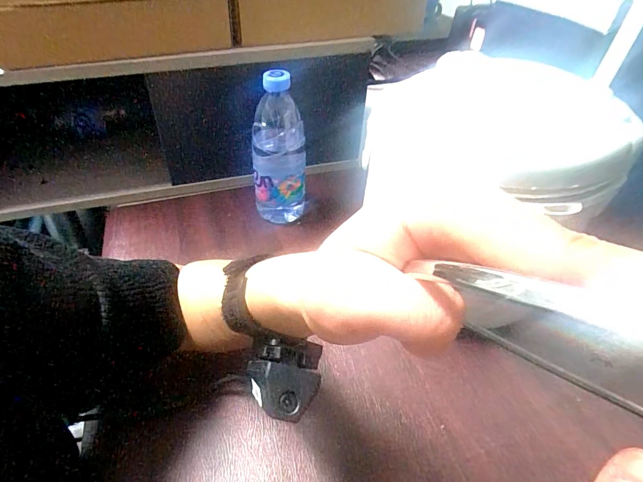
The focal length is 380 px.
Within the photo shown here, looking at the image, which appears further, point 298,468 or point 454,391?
point 454,391

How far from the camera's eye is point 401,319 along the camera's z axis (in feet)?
0.356

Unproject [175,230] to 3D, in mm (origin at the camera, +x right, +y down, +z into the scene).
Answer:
(-218, -16, 544)

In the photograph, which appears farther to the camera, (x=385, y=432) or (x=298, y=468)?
(x=385, y=432)

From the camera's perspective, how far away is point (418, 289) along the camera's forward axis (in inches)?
4.35

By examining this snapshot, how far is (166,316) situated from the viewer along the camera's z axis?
12.25 inches

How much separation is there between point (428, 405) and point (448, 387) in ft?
0.098

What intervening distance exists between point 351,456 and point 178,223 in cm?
39.1

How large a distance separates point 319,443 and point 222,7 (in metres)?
0.568

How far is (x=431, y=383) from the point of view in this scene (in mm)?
384

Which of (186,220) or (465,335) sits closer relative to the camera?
(465,335)

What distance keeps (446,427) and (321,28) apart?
0.629 meters

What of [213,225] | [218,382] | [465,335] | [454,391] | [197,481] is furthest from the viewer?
[213,225]

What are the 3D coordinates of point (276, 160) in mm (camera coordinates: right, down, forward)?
(-64, -111, 519)

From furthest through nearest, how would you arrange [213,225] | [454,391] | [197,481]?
[213,225] → [454,391] → [197,481]

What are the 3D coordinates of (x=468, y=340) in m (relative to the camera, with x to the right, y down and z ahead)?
(0.153, 0.105, 0.420)

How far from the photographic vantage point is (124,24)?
599 millimetres

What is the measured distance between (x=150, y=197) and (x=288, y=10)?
1.192 ft

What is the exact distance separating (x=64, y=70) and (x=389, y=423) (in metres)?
0.549

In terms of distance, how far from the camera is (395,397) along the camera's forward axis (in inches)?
14.65

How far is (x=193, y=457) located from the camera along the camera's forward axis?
315 mm

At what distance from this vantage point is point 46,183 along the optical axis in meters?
0.596

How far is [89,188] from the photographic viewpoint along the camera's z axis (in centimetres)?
62.7
